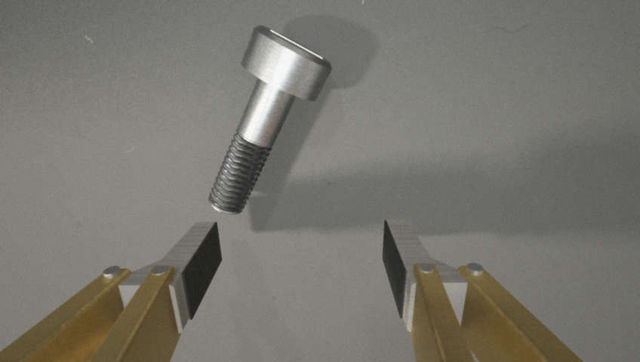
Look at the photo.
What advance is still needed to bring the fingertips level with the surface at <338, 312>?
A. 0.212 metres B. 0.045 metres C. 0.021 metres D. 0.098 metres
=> C
